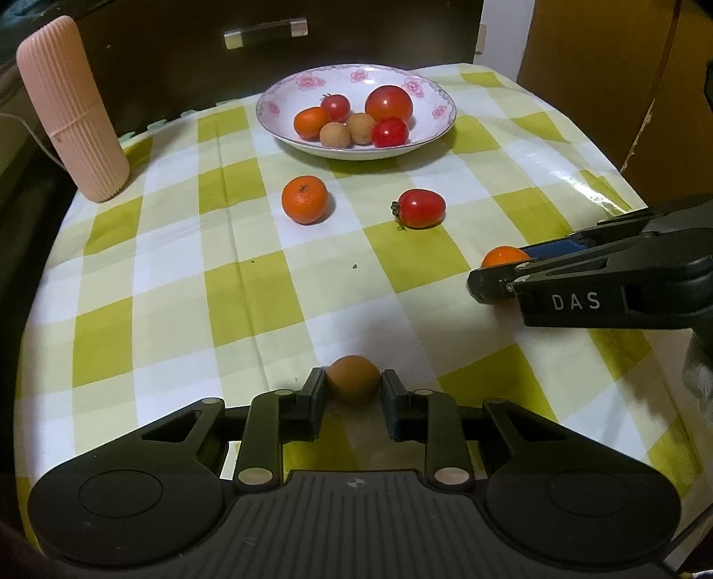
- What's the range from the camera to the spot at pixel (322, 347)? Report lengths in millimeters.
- The depth is 184 mm.
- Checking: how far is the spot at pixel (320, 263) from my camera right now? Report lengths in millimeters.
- That's 213 mm.
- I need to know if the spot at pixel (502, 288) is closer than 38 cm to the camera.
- yes
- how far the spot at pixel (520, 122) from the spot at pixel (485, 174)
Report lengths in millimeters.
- It comes to 133 mm.
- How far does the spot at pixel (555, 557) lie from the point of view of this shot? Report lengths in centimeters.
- The depth is 3.4 cm.
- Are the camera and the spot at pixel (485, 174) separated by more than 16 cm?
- yes
